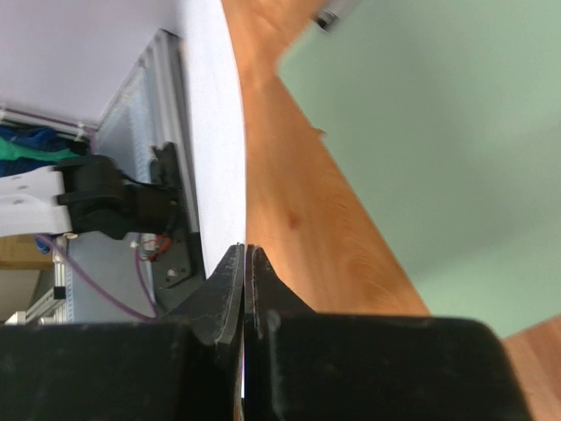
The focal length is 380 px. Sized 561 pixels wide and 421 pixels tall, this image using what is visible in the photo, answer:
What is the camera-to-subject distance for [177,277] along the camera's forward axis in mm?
481

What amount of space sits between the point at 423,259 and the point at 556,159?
0.320 feet

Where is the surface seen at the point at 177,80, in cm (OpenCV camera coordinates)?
(-15.4, -19.5, 55.1)

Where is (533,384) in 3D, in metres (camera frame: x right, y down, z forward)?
(0.144, 0.100, 0.229)

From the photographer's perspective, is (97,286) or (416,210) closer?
(416,210)

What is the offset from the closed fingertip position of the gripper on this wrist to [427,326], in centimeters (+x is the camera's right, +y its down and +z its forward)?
(2.8, -0.6, -11.4)

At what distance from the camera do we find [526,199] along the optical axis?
240 millimetres

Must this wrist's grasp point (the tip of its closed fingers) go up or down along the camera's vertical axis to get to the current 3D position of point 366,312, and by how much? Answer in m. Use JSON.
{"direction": "down", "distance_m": 0.064}

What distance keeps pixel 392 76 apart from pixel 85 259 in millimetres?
682

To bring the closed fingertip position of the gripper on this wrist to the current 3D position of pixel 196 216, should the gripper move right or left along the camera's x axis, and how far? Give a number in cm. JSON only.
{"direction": "left", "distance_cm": 9.6}

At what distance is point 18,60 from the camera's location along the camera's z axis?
1.866 feet

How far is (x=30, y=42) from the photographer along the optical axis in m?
0.548

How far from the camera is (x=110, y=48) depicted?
1.977ft

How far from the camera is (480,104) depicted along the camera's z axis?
262mm

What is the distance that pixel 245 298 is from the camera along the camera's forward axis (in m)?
0.091

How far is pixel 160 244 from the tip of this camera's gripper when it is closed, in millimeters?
398

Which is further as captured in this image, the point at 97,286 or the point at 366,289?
the point at 97,286

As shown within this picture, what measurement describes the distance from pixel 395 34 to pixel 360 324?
0.326 m

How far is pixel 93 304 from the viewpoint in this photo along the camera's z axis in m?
0.683

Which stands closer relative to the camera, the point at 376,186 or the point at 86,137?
the point at 376,186

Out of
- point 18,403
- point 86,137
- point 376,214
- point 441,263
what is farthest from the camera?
point 86,137

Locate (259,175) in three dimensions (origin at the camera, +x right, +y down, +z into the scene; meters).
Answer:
(-0.023, -0.037, 0.406)

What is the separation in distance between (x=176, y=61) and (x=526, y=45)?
0.459m

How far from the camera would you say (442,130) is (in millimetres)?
277

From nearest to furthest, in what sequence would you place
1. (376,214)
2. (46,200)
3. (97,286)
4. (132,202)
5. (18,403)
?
1. (18,403)
2. (376,214)
3. (46,200)
4. (132,202)
5. (97,286)

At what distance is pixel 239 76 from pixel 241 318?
16.26 inches

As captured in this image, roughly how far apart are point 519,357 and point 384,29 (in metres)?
0.256
